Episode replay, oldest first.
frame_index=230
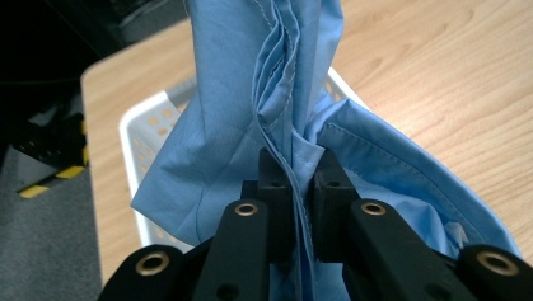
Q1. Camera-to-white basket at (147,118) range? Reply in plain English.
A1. 23.5 cm from the camera.

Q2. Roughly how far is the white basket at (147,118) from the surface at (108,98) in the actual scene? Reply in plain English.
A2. About 17.3 cm, straight-line.

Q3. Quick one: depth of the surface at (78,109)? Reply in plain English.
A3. Maybe 123.7 cm.

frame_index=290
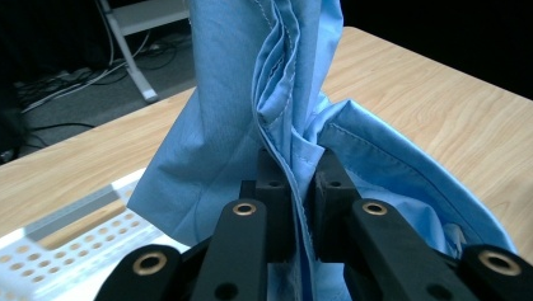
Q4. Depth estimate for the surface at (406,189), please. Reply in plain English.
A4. 12.6 cm or so.

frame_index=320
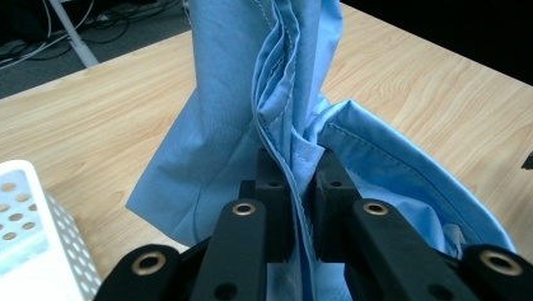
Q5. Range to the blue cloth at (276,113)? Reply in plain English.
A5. Roughly 9.2 cm from the viewpoint.

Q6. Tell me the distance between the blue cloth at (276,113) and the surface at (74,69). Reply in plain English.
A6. Best guess: 169.6 cm.

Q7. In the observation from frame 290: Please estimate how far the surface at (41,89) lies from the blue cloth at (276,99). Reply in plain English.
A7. Somewhere around 210.5 cm.

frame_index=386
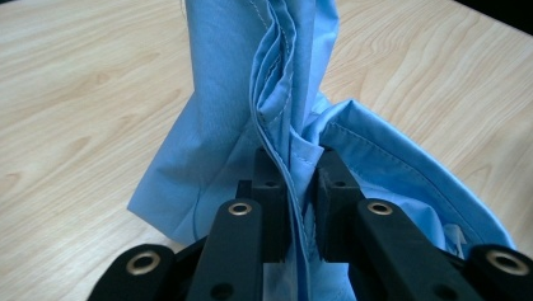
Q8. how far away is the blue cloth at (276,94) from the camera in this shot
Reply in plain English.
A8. Its depth is about 9.1 cm.

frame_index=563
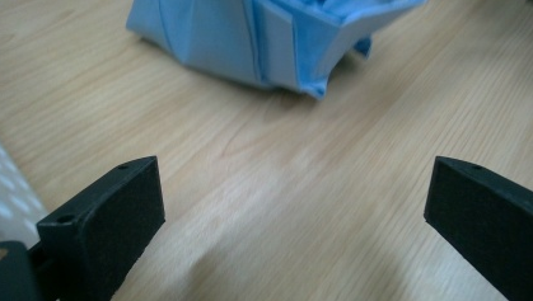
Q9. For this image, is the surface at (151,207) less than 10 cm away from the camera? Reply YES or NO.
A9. YES.

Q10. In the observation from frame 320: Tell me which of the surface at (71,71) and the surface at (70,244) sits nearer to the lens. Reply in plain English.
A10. The surface at (70,244), by the look of it.

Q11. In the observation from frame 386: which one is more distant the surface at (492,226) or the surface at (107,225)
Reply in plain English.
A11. The more distant is the surface at (107,225).

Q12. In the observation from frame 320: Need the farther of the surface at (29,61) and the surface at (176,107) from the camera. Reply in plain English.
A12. The surface at (29,61), by depth.

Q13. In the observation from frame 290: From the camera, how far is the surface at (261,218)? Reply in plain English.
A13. I'd estimate 6.8 cm.

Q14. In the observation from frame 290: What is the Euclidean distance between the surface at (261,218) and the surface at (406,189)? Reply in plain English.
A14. Estimated: 8.8 cm.

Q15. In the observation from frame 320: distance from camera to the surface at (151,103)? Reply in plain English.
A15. The camera is 35.6 cm from the surface at (151,103).

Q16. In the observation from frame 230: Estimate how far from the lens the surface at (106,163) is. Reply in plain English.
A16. The depth is 31.2 cm.

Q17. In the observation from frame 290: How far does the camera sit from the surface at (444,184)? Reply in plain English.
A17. 11.3 cm from the camera.

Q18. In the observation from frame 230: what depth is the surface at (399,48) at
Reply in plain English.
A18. Around 30.1 cm.

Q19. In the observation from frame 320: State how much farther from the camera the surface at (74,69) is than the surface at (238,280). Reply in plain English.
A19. I'd say 135.8 cm.

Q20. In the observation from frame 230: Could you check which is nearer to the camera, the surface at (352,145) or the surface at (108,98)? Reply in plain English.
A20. The surface at (352,145), I think.

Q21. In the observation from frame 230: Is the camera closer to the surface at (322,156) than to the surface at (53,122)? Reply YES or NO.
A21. YES.

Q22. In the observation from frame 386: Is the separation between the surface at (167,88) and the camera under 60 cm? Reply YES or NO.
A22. YES.

